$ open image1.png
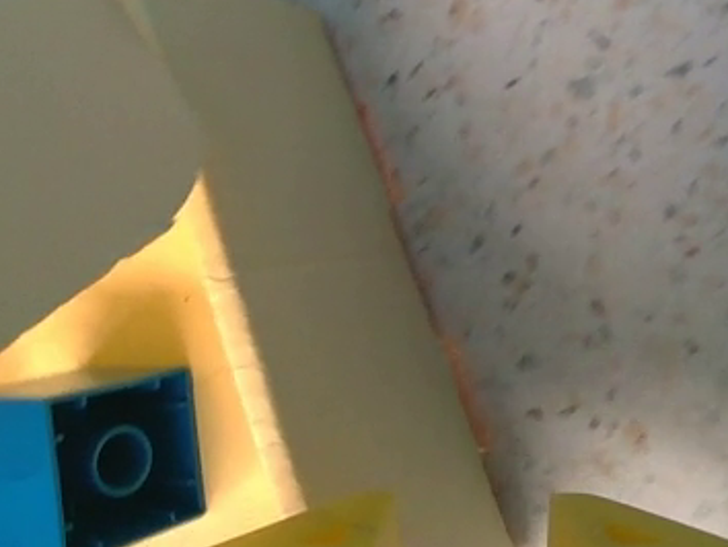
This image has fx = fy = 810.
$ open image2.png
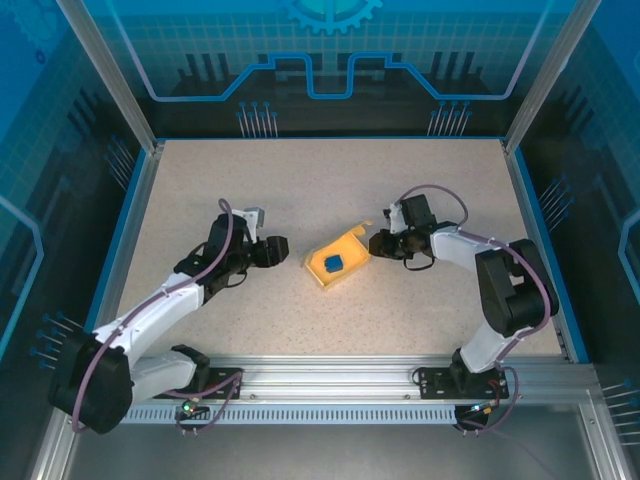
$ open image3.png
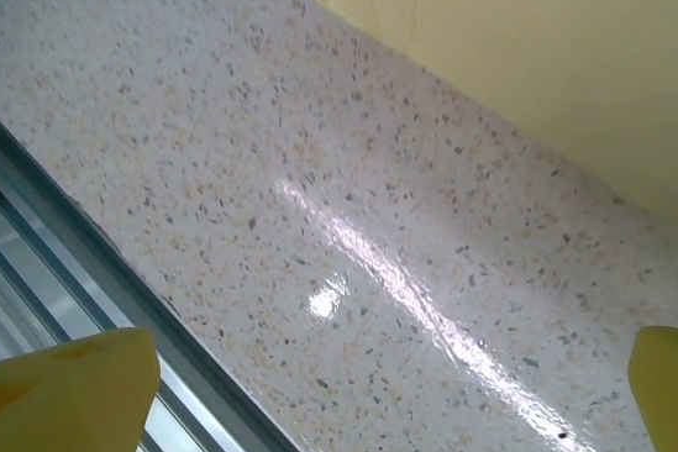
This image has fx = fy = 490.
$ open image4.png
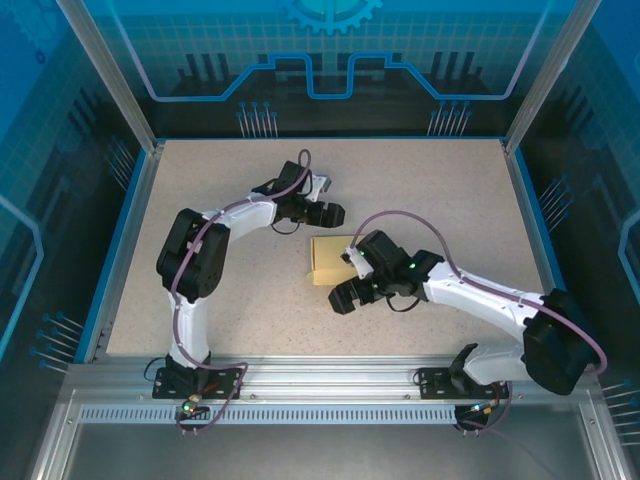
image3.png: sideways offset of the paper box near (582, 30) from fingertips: Right: 4 centimetres
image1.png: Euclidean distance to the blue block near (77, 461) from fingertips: 9 centimetres
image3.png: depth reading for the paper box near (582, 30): 11 centimetres
